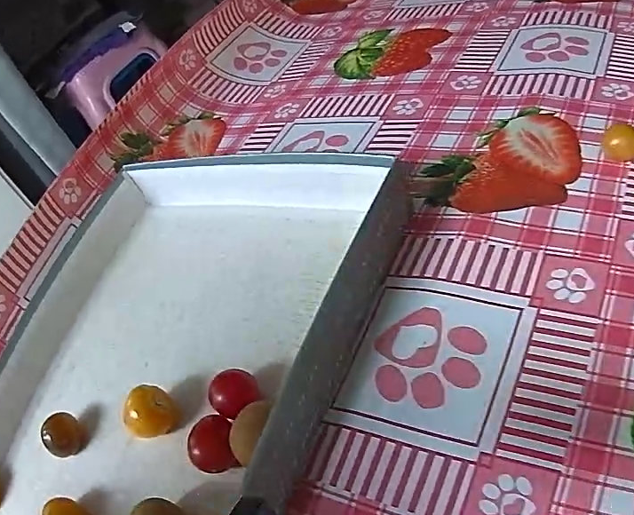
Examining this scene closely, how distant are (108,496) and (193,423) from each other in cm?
5.7

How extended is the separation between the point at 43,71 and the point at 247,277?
1.48 m

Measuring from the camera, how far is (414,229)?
26.2 centimetres

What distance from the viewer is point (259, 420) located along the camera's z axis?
19.7cm

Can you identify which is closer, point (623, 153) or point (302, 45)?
point (623, 153)

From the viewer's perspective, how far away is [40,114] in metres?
1.18

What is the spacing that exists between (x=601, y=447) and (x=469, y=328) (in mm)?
73

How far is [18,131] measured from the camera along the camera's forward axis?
115.2 centimetres

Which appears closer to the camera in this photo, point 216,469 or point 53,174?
point 216,469

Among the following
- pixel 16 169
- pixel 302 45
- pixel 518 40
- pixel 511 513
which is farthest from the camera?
pixel 16 169

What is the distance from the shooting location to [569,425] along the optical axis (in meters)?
0.17

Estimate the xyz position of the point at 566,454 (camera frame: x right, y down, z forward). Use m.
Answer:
(0.083, 0.066, 0.162)

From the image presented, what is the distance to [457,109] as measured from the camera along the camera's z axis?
31.6 centimetres

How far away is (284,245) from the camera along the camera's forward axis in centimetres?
28.6

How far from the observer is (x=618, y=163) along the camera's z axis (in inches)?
9.43

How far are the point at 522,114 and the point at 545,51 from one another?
78mm

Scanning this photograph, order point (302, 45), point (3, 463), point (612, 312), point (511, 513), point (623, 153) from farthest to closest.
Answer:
point (302, 45) > point (3, 463) > point (623, 153) > point (612, 312) > point (511, 513)

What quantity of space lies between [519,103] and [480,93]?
0.097 ft

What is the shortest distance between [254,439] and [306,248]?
0.11 m

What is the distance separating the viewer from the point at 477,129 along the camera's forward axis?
29.5cm

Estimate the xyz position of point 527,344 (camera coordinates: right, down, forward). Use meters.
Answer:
(0.081, 0.033, 0.196)

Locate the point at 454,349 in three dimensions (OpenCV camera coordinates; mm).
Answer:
(54, 36, 208)

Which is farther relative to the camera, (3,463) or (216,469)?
(3,463)
